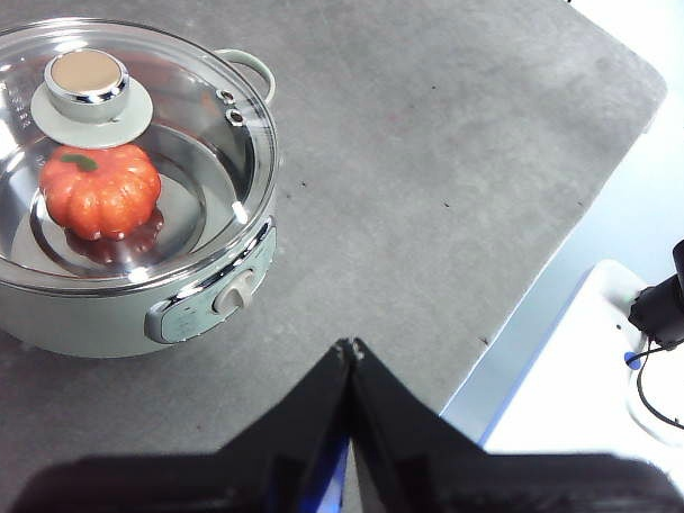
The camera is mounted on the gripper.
Operator: Is it point <227, 457> or the orange pumpkin seen at <100, 189> that's farther from the camera?
Robot: My answer is the orange pumpkin seen at <100, 189>.
Operator: How far does the camera sit from point <133, 331> in centimetres?
Robot: Roughly 35.9 centimeters.
Operator: In three-dimensional space, how far apart are the orange pumpkin seen at <100, 189> and point <133, 331> in centimetres?
Robot: Close to 10.2 centimeters.
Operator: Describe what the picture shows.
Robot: A pale green electric pot with a clear lid and a small orange-red pumpkin inside sits on a grey surface, with dark gripper fingers at the bottom of the view and a white object with a black part and cable on the right.
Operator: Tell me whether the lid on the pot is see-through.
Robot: Yes, the lid on the pot is see-through.
Operator: Give me the range from the camera to the point seen at <578, 398>. In centimetres, please.
Robot: 49.0 centimeters or so.
